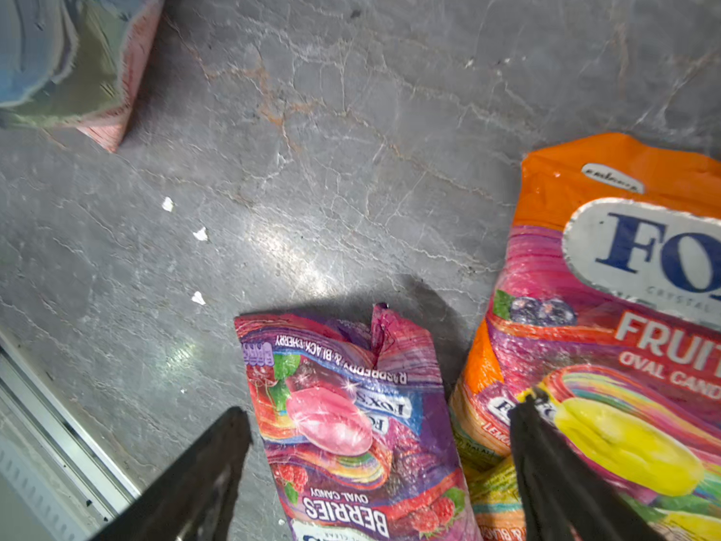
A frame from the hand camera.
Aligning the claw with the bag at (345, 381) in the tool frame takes 1.2 centimeters left and 3.3 centimeters down.
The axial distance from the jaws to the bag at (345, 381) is 4.4 centimeters.
